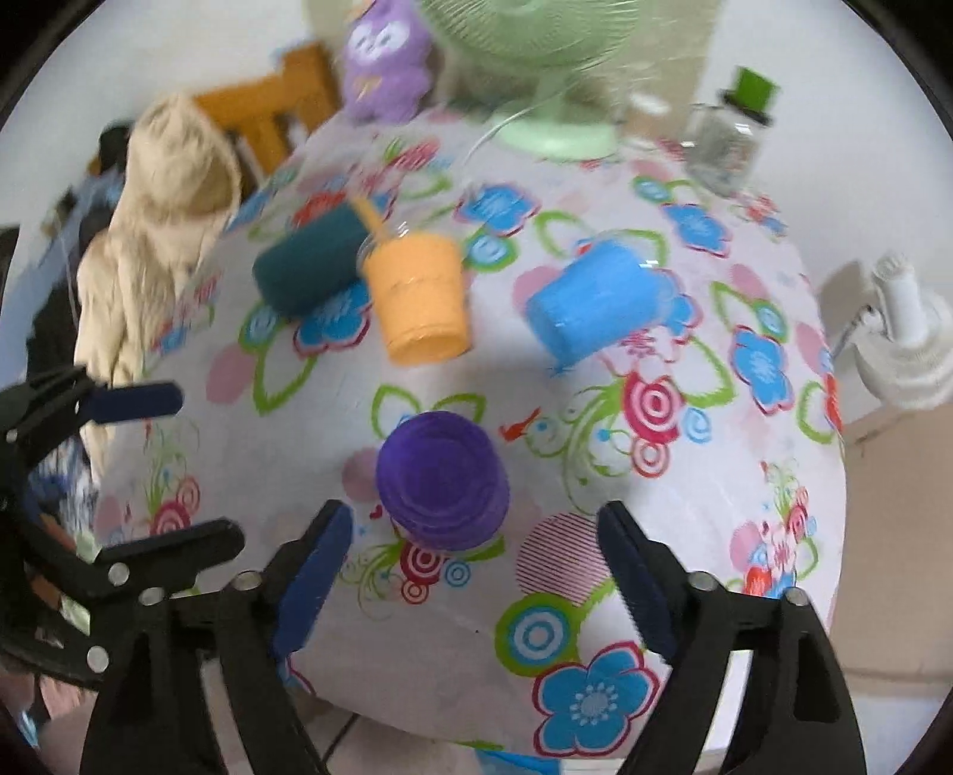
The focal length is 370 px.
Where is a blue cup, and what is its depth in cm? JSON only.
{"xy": [596, 301], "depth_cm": 20.6}
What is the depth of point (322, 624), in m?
0.19
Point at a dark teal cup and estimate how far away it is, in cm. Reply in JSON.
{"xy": [313, 264], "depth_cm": 24.2}
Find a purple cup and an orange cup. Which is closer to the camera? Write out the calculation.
Purple cup: pixel (442, 480), depth ≈ 14.6 cm
Orange cup: pixel (419, 298), depth ≈ 21.0 cm
Depths: 14.6 < 21.0
Closer to the camera: purple cup
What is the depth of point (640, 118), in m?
0.33
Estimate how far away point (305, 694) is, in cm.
17.0
